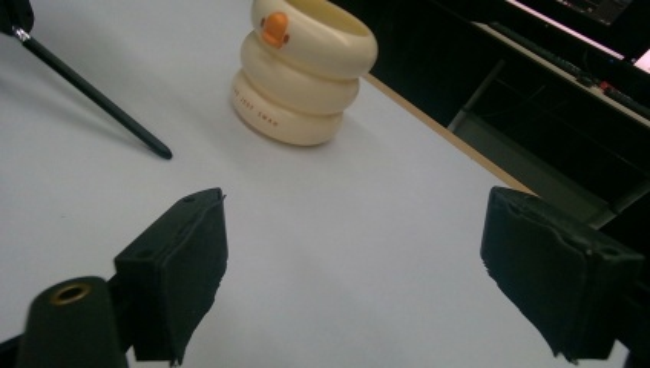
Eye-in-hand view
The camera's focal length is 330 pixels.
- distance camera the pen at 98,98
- 20.8 cm
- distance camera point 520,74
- 151.6 cm
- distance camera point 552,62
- 127.6 cm
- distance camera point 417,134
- 42.4 cm
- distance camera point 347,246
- 22.8 cm
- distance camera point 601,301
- 6.2 cm
